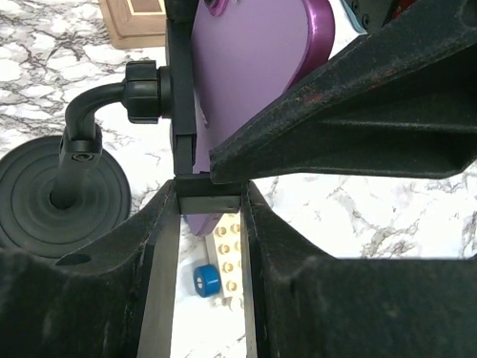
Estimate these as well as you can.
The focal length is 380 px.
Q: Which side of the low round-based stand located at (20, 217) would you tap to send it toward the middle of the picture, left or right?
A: left
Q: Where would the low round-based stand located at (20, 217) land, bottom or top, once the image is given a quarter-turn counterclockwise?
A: bottom
